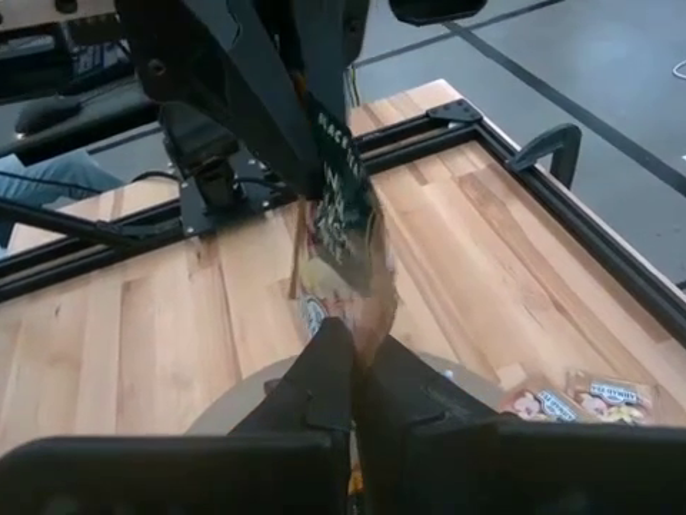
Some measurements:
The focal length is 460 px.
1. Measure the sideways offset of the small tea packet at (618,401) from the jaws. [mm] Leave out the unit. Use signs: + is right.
+248
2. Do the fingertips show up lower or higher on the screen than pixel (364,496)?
higher
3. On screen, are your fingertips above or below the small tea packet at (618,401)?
above
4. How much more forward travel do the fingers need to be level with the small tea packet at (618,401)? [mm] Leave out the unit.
216
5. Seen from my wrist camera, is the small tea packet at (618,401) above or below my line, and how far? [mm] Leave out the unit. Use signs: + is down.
+185
